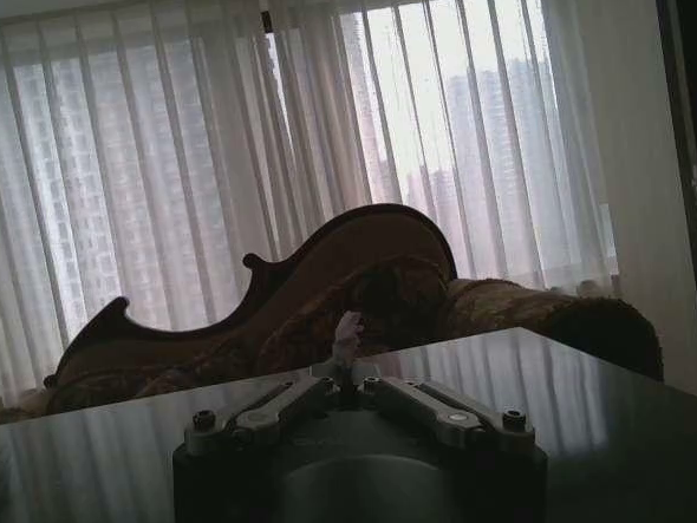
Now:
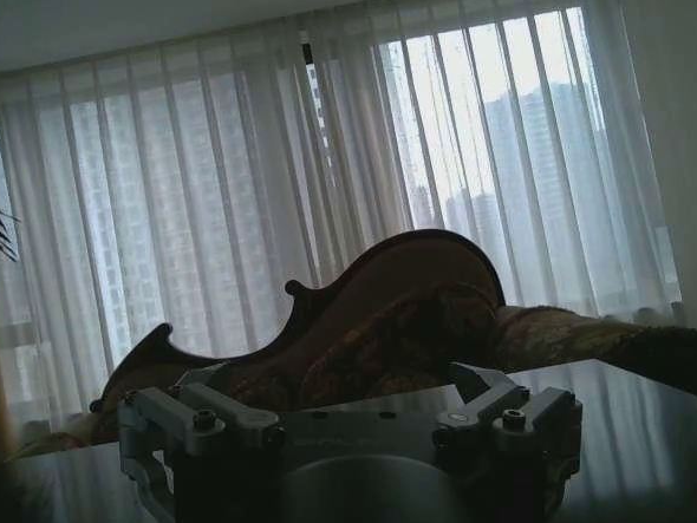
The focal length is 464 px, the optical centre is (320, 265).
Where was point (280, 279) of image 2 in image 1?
[239, 252]
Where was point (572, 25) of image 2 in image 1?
[529, 2]
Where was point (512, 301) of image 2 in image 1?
[464, 274]
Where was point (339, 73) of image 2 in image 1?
[299, 44]
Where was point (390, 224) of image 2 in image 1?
[349, 198]
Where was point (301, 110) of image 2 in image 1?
[261, 81]
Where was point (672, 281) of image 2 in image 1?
[612, 255]
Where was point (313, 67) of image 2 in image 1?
[273, 37]
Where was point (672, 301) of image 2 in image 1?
[612, 274]
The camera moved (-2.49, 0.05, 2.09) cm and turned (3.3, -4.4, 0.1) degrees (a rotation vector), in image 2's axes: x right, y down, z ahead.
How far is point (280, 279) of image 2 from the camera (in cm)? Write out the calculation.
In image 1: (239, 252)
Lens distortion: small
With the camera's turn undone = (239, 252) rotated by (-3.3, 4.4, -0.1) degrees = (275, 279)
Shift in x = 275 - 280 = -5 px, too small to triangulate
Depth ~ 239.2 cm
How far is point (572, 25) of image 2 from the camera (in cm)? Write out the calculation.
In image 1: (529, 2)
Lens distortion: small
With the camera's turn undone = (529, 2) rotated by (-3.3, 4.4, -0.1) degrees = (566, 27)
Shift in x = 566 - 572 = -6 px, too small to triangulate
Depth ~ 241.8 cm
